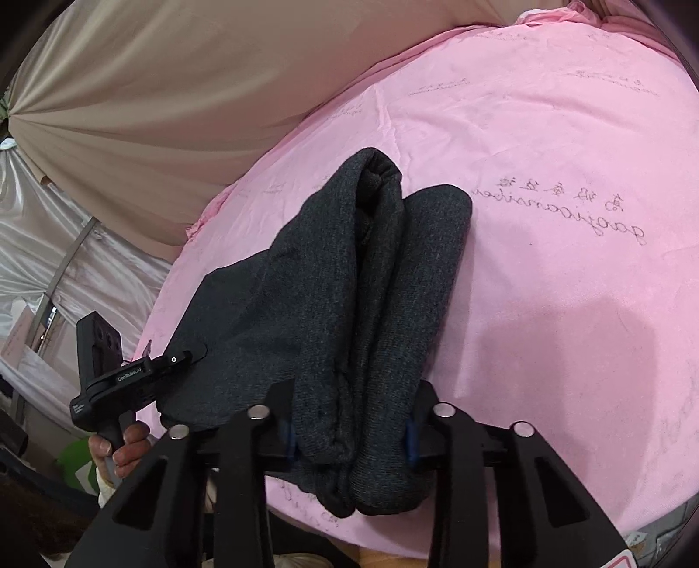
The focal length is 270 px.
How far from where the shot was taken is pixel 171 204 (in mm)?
781

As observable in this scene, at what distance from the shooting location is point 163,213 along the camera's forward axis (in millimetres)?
807

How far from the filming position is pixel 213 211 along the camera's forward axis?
849 mm

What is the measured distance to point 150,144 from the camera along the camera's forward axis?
1.760 feet

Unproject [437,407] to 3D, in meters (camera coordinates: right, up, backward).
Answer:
(0.028, -0.038, -0.083)

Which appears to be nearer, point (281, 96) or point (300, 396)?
point (300, 396)

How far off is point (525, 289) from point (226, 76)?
63.6 cm

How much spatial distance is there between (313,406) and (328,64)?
616 millimetres

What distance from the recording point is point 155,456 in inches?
2.12

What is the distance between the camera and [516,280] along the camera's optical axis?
12.8cm

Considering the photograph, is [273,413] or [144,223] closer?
[273,413]

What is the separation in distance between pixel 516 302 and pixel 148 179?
1014 millimetres

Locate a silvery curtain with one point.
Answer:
(109, 271)

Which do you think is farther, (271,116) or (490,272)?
(271,116)

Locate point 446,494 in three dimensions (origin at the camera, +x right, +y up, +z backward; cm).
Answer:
(2.3, -4.9, -4.9)

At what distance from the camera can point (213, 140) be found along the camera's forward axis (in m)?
0.571

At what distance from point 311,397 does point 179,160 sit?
86.0cm

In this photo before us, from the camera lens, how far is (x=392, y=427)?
8.4 cm
